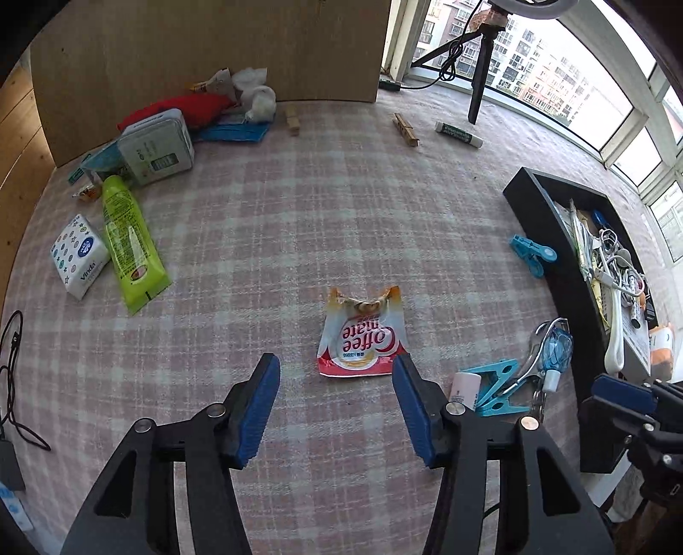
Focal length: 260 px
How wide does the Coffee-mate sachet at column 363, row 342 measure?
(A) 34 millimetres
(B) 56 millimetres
B

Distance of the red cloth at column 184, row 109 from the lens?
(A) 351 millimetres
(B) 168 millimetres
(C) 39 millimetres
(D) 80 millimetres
B

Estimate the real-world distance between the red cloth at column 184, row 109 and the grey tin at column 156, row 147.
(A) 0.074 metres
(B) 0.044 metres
B

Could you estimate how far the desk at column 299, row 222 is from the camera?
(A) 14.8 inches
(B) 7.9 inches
B

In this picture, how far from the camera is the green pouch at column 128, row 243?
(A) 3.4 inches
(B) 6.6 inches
B

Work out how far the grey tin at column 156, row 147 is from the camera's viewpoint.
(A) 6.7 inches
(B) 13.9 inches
A

